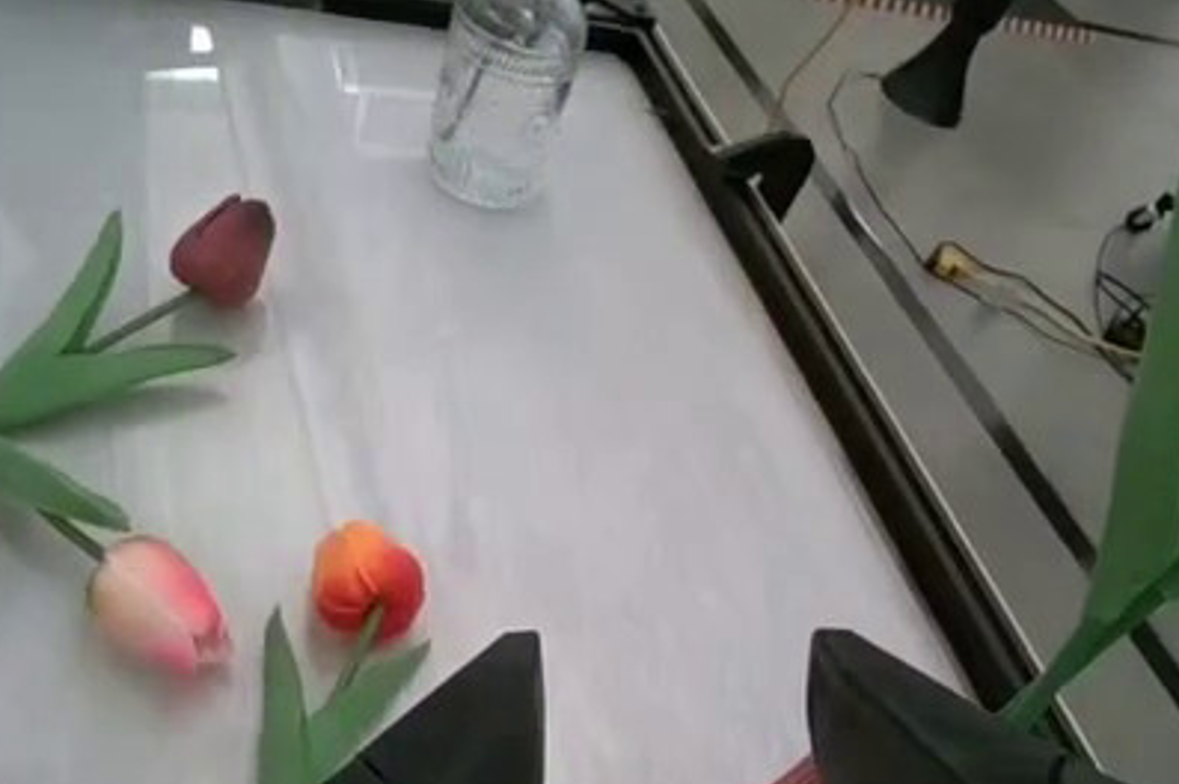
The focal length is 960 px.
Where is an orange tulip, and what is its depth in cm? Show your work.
Location: (366, 580)
Endpoints: (313, 582), (423, 582)
Size in the image = 423 − 313 = 110 px
Real size ≈ 3.6 cm
Distance = focal length × real size / size in the image = 960 × 3.6 / 110 = 31.4 cm
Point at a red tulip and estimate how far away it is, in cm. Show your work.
Location: (221, 253)
Endpoints: (201, 295), (249, 200)
Size in the image = √((249 − 201)² + (295 − 200)²) = 106 px
Real size ≈ 4.2 cm
Distance = focal length × real size / size in the image = 960 × 4.2 / 106 = 38.0 cm
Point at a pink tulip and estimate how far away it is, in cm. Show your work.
Location: (147, 595)
Endpoints: (103, 555), (215, 666)
Size in the image = √((215 − 103)² + (666 − 555)²) = 158 px
Real size ≈ 4.7 cm
Distance = focal length × real size / size in the image = 960 × 4.7 / 158 = 28.6 cm
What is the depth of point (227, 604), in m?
0.324
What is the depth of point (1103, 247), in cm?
271.3
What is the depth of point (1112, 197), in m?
2.944
